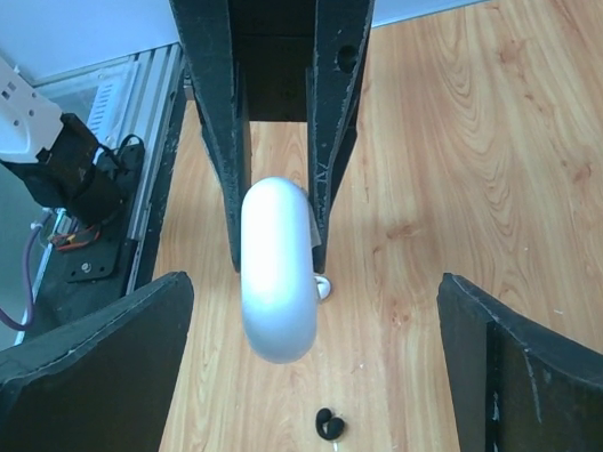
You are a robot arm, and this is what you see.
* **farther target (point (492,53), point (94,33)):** point (94,33)
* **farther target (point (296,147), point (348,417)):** point (296,147)
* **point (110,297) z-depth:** 57 cm
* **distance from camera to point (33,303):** 60 cm
